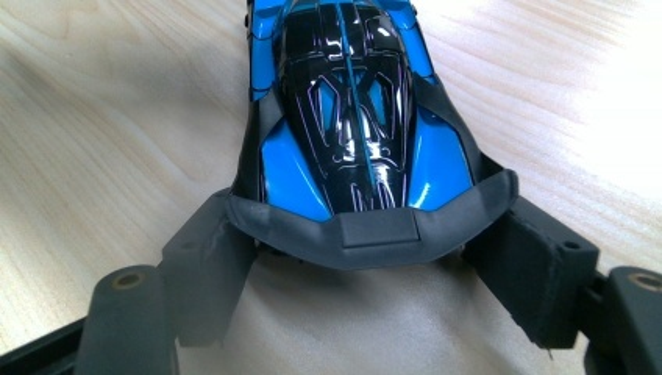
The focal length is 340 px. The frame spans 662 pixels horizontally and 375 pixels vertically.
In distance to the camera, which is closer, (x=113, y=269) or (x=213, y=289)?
(x=213, y=289)

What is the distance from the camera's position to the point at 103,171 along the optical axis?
0.402ft

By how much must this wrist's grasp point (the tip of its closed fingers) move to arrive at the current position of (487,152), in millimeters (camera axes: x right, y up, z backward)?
(49, 19, -12)

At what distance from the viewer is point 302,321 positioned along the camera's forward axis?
96mm

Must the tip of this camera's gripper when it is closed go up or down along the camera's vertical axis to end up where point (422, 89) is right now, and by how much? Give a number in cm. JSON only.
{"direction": "up", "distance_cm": 3.2}

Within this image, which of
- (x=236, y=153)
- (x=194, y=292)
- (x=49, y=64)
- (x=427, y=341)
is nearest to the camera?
(x=194, y=292)

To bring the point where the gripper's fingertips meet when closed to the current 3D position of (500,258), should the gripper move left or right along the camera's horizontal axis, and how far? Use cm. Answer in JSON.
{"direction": "right", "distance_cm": 3.0}

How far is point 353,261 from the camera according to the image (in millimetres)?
62

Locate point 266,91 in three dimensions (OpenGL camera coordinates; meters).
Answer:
(-0.018, 0.026, -0.093)

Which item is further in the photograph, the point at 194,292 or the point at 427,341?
the point at 427,341

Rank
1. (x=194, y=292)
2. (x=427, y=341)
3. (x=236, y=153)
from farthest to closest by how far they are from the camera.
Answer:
1. (x=236, y=153)
2. (x=427, y=341)
3. (x=194, y=292)

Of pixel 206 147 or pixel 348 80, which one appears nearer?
pixel 348 80

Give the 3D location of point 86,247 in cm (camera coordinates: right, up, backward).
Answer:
(-7.8, -1.9, -10.8)

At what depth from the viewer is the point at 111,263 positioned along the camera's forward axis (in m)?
0.10

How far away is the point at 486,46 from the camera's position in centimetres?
15.5

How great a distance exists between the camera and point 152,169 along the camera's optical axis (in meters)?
0.12

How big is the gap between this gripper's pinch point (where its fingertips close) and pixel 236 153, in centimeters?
4.9

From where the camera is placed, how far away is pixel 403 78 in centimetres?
8.6

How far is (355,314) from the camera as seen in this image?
0.10 metres

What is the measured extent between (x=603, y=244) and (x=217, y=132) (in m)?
0.14

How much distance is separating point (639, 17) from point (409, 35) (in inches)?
5.59

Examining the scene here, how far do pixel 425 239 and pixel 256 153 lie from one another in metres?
0.04

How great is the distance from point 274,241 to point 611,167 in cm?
12.6

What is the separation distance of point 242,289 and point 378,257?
5.5cm

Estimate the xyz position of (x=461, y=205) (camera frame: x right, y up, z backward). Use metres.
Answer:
(0.027, -0.004, -0.070)

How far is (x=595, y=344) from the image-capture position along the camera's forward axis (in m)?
0.06

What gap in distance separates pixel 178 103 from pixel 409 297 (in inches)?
4.54
